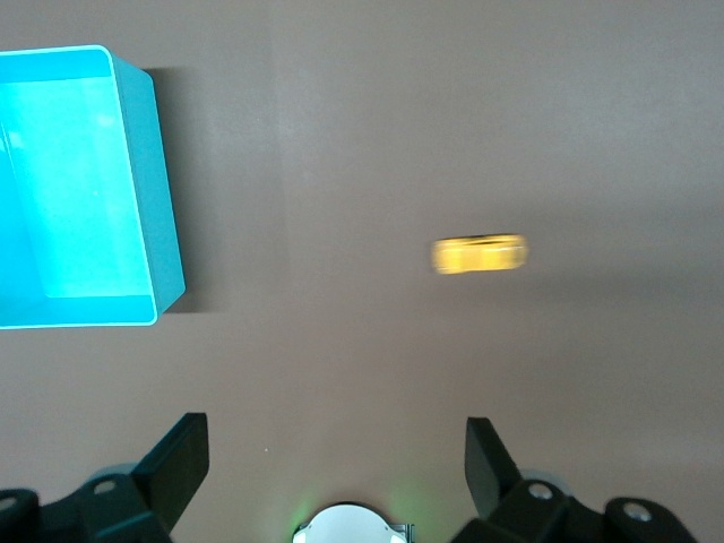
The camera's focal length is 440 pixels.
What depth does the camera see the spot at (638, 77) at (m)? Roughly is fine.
Around 0.53 meters.
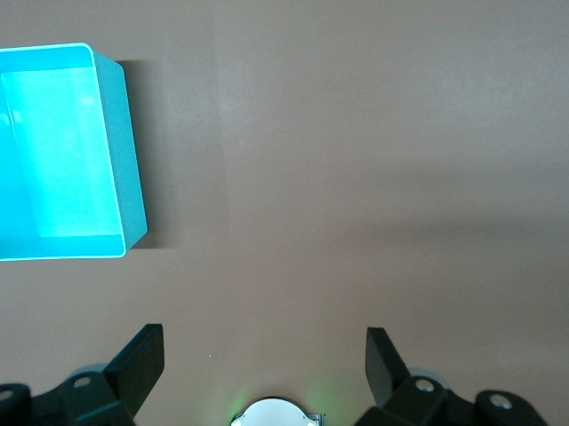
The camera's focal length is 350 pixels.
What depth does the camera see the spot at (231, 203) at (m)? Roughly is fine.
Around 0.63 meters.
